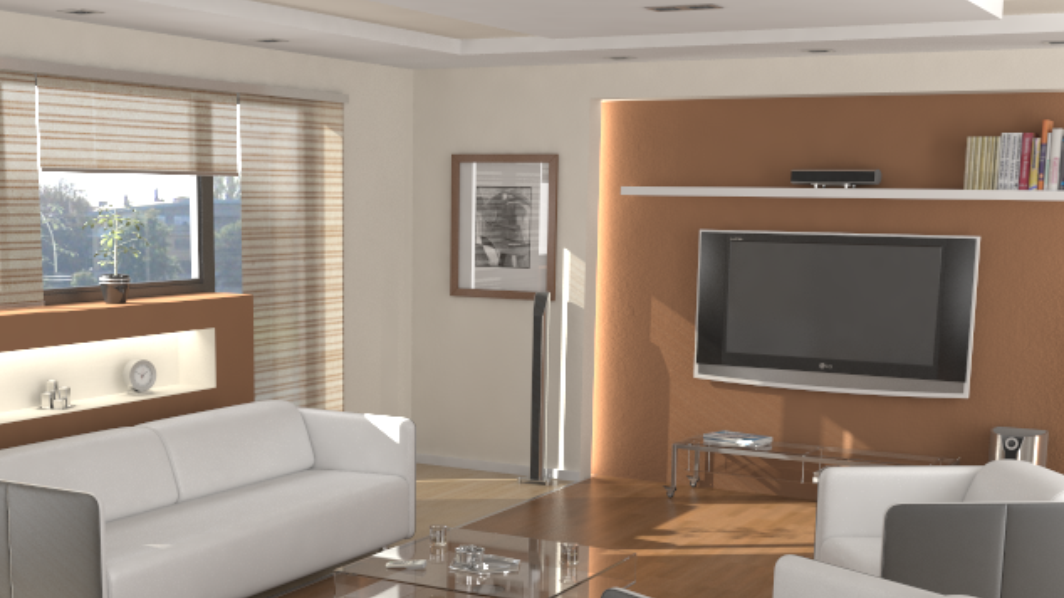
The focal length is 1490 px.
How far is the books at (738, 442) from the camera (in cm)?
869.5
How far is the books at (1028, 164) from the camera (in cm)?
782.8
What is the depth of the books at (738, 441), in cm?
869.3
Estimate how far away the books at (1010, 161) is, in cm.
787.1
